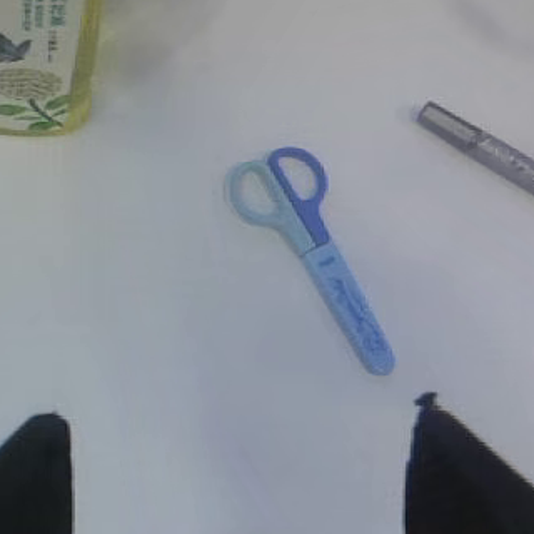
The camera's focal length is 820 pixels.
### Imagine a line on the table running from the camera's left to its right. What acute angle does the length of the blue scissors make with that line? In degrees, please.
65

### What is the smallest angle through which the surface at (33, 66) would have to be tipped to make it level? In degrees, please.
89

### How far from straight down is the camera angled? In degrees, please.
25

